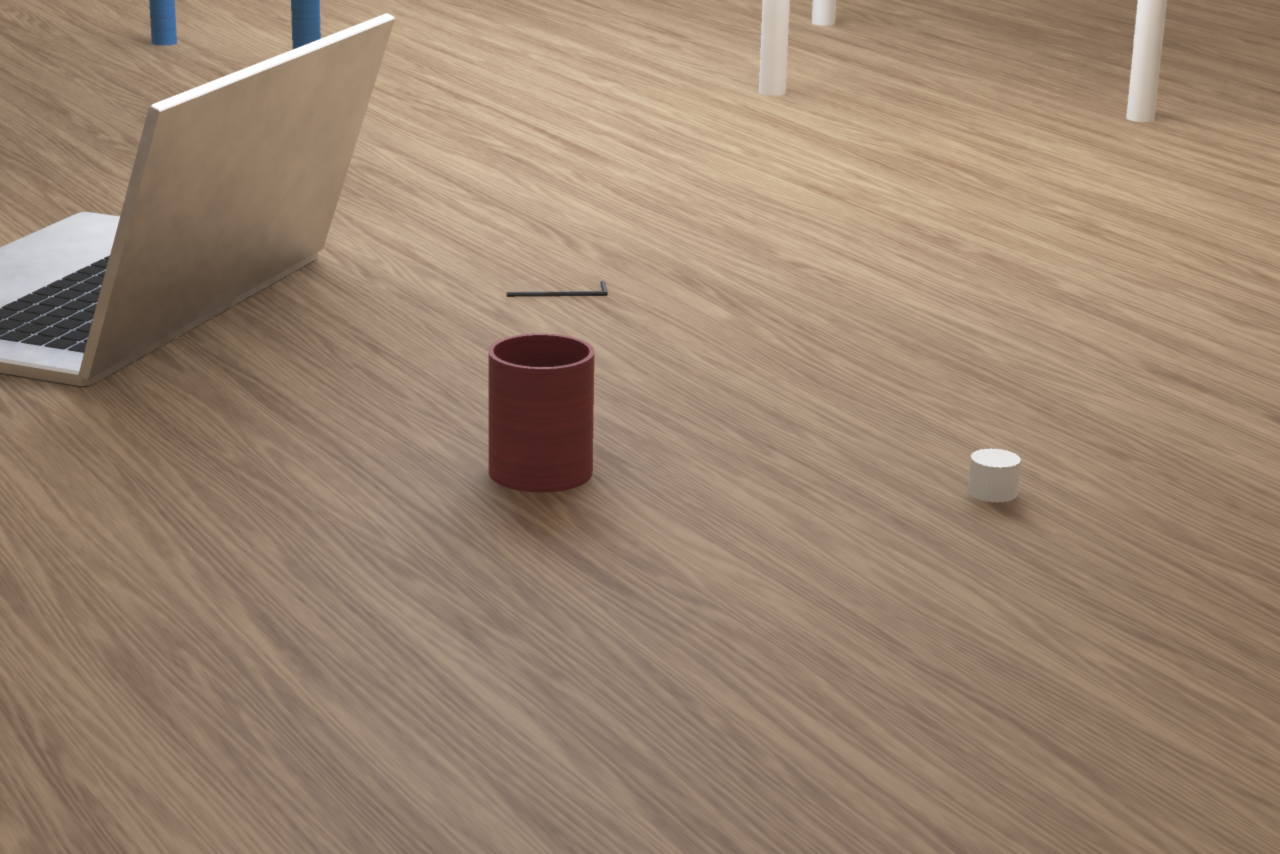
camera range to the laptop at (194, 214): 5.2 feet
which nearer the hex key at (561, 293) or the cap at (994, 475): the cap
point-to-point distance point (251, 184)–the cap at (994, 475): 1.9 feet
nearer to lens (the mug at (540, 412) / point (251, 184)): the mug at (540, 412)
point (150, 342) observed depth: 5.3 feet
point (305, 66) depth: 5.4 feet
